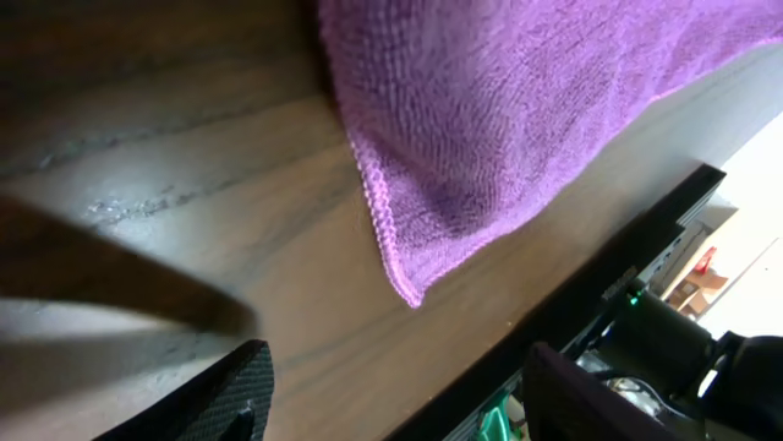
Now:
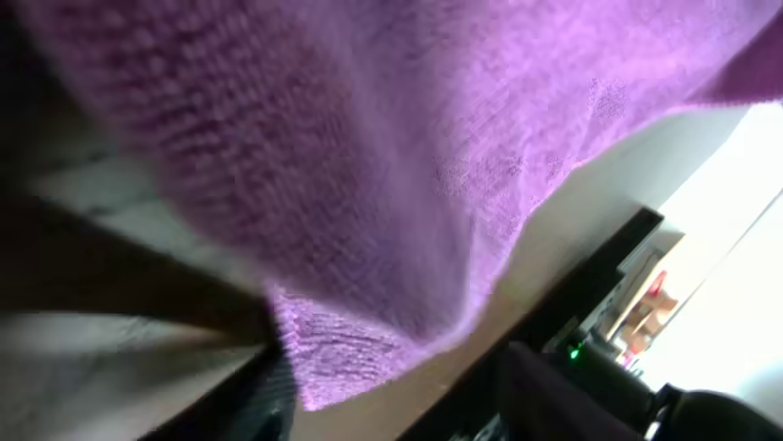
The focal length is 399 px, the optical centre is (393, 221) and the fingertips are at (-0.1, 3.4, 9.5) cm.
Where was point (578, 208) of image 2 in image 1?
[642, 154]
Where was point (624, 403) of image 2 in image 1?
[683, 348]
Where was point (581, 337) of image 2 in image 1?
[640, 286]
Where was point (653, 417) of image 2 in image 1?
[712, 365]
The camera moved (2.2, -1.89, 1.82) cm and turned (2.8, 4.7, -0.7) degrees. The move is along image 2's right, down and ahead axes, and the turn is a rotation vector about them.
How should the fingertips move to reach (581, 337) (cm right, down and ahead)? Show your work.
Match in image 1: (640, 286)
Lens distortion: small
With the camera's turn undone = (640, 286) rotated by (-2.8, -4.7, 0.7) degrees = (598, 305)
Parallax in y = 305 - 337 = -32 px
Pixels from centre = 305 - 221 = 84 px
Depth = (focal length * move down - pixels from centre * move ahead) / parallax = (399 * (-1.89) - 84 * 1.82) / (-32) = (-754.11 - 152.88) / (-32) = -906.99 / (-32) = 28.3 cm
Right of the camera: about 13.5 cm
Down from the camera: about 8.3 cm
Offset = (right, down, depth) - fingertips = (13.5, 8.3, 28.3) - (-0.1, 3.4, 9.5) = (13.6, 4.9, 18.8) cm
Would the fingertips close on that exact spot? no
